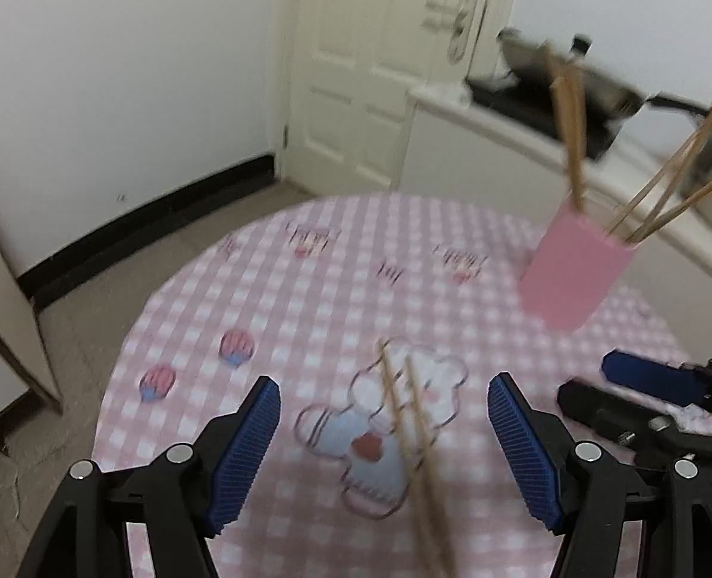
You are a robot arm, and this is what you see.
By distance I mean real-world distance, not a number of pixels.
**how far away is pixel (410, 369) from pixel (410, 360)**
0.8 cm

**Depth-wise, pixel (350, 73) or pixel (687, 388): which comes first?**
Pixel (687, 388)

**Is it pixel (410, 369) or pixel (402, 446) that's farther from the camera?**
Pixel (410, 369)

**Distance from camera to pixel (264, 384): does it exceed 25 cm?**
No

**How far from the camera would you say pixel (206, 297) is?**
28.3 cm

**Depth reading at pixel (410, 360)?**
26.4 cm

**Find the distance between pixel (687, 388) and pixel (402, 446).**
16.9 cm

